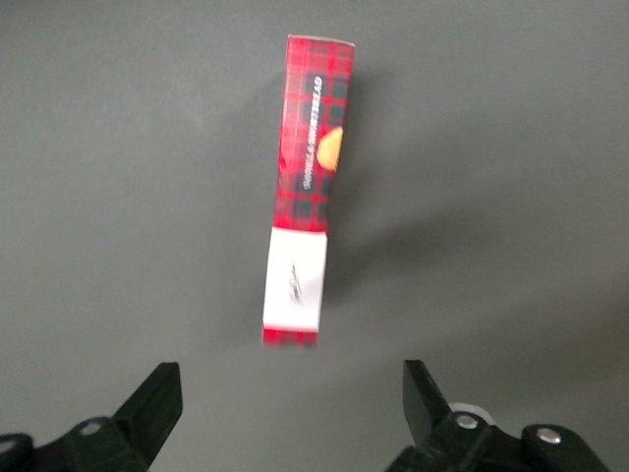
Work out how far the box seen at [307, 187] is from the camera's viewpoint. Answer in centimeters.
25.1 cm

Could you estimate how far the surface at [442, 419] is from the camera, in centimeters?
10.8 cm

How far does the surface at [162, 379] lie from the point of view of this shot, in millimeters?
132 mm

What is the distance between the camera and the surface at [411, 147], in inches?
13.5 in

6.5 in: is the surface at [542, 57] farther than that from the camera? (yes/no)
yes

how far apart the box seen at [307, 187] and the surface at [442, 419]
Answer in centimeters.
17.3 cm

